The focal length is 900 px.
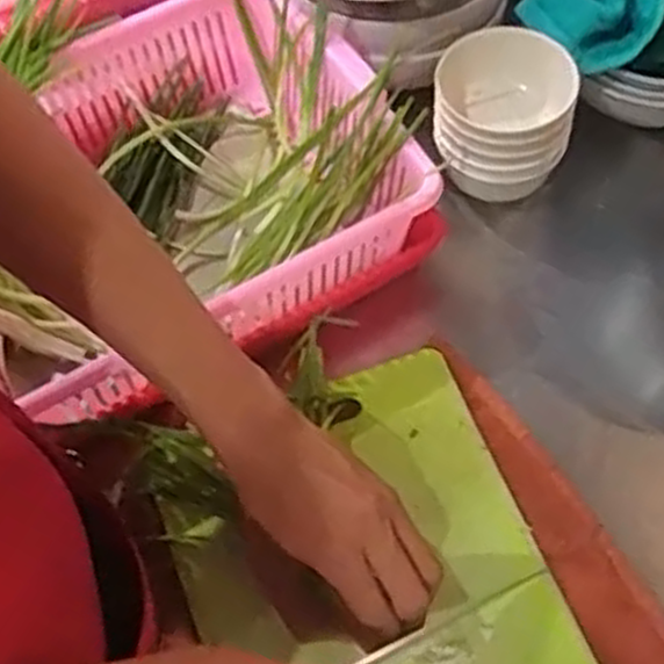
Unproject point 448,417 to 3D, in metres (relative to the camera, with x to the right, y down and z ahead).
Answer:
(0.075, 0.056, 0.574)

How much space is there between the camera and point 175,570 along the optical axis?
20.68 inches

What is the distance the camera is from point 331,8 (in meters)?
0.645

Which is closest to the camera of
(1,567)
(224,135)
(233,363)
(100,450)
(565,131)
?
(1,567)

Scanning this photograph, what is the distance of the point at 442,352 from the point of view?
1.971 feet

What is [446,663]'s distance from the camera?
1.581 ft

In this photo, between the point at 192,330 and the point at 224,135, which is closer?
the point at 192,330

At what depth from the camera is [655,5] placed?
0.633m

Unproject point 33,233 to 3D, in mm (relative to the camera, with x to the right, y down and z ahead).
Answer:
(-138, -44, 438)

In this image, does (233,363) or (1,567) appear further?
(233,363)

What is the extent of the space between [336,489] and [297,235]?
220 millimetres

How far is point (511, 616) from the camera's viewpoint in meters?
0.501

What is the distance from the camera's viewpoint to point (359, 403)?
0.585 m

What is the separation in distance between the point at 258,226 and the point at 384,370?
0.486 feet

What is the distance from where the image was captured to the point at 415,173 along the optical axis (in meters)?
0.595

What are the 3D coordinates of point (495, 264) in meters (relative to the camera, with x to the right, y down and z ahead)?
(0.122, -0.049, 0.671)

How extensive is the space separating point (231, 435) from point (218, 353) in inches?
1.75

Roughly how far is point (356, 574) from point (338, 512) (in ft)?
0.110

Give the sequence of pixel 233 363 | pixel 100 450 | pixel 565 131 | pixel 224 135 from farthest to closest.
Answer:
pixel 224 135 → pixel 565 131 → pixel 100 450 → pixel 233 363

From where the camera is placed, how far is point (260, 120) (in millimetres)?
726

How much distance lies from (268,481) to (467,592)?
0.451 feet

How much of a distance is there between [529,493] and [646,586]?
89 mm

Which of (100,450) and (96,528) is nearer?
(96,528)
